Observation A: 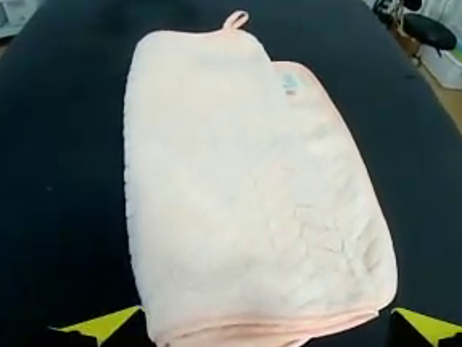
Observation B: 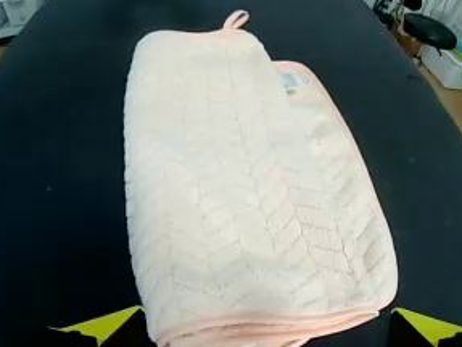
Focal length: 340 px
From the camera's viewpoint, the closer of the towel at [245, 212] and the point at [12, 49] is the towel at [245, 212].
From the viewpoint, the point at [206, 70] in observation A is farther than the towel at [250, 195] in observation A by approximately 8.4 cm.
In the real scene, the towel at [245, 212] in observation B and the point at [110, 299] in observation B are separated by 12.8 cm, point to point.
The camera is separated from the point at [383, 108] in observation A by 40.3 cm.
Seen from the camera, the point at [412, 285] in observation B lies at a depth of 25.3 cm.
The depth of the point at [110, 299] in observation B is 24.0 cm.
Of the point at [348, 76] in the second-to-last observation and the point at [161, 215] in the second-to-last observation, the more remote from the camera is the point at [348, 76] in the second-to-last observation.
